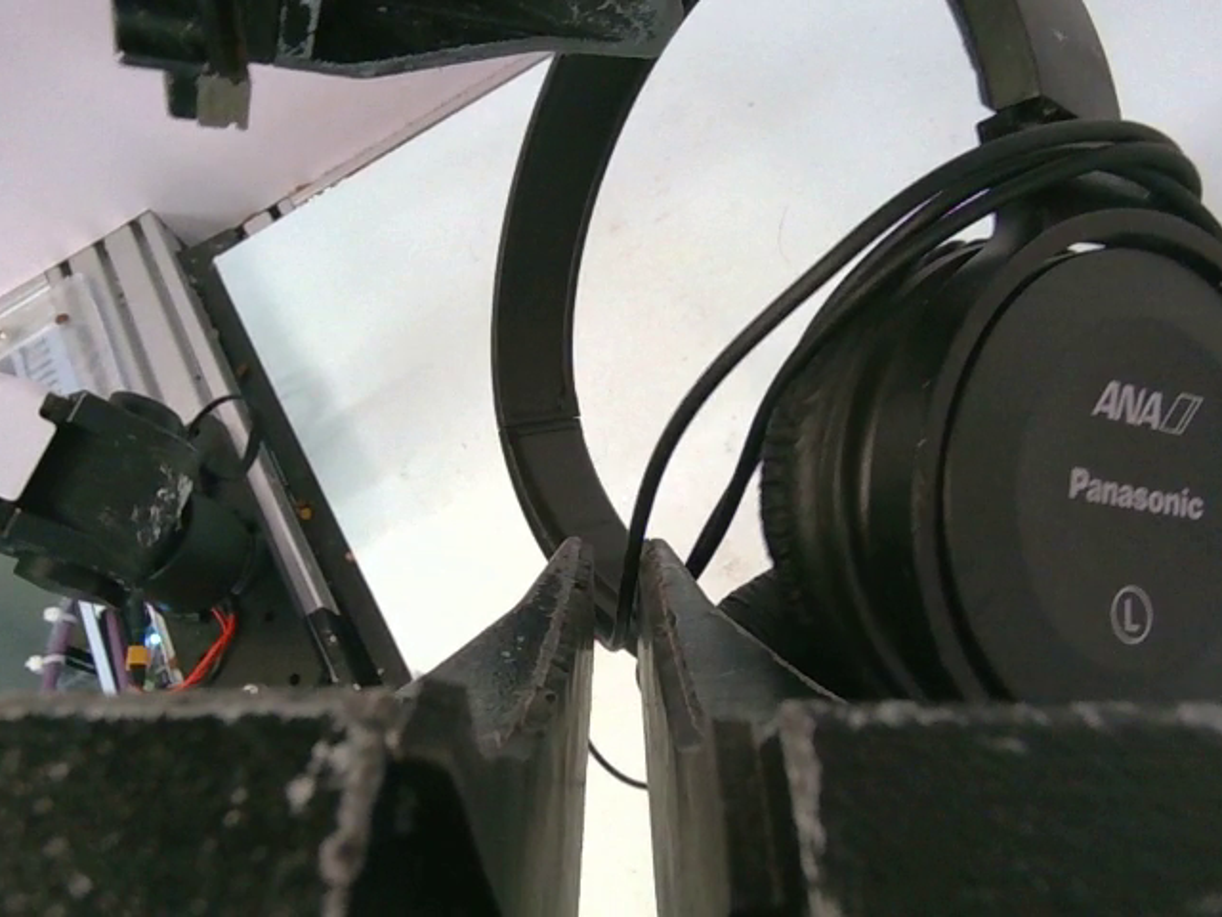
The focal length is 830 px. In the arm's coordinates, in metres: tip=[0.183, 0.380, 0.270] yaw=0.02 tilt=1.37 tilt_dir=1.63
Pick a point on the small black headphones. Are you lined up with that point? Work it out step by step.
Small black headphones: pixel (1028, 444)
Where the gripper would land if lowered straight down: (733, 760)
Error right in the image ≈ 0.062 m
Error up in the image ≈ -0.005 m, ignoring height (the point only appears above the landing spot because of the viewpoint)
Image right, in the arm's axes = (cos(yaw), sin(yaw)) = (cos(0.02), sin(0.02)) = (1.000, 0.020)
Image up, in the arm's axes = (-sin(yaw), cos(yaw)) = (-0.020, 1.000)
Move = error right × image right + error up × image up = 0.062 × (1.000, 0.020) + (-0.005) × (-0.020, 1.000) = (0.062, -0.004) m
Goal = tip + move = (0.183, 0.380) + (0.062, -0.004) = (0.245, 0.376) m
Length of the move = √(0.062² + (-0.004)²) = 0.062 m
Lined up (within 0.02 m)? 0.062 ≥ 0.02, so no
